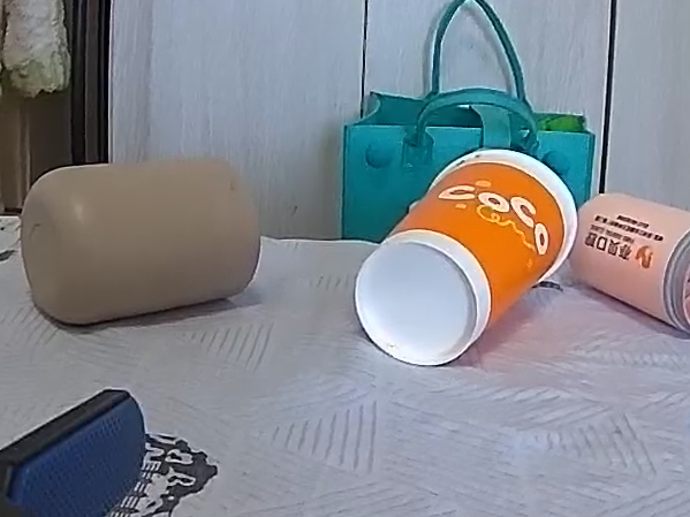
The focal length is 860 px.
- left or right: which way must the orange cup @ (471, 256) shift to be centred horizontally in the frame?
- Left.
- What horizontal direction, left or right, takes the orange cup @ (471, 256) to the tan cup @ (138, 237) in this picture?
- Left.
- For a robot that picked up the pink cup @ (665, 261), which way would it carry it to reach the orange cup @ (471, 256), left or right in the frame?
- Left.
- width of the orange cup @ (471, 256) more than 10 centimeters? Reply YES or NO.
- NO.
